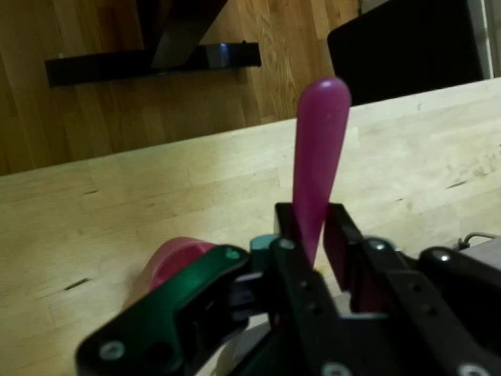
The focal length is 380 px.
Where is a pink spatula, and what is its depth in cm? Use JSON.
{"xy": [324, 106], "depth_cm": 13.2}
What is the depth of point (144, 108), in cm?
119.2
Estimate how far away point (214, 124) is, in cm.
126.8
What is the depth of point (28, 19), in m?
1.08
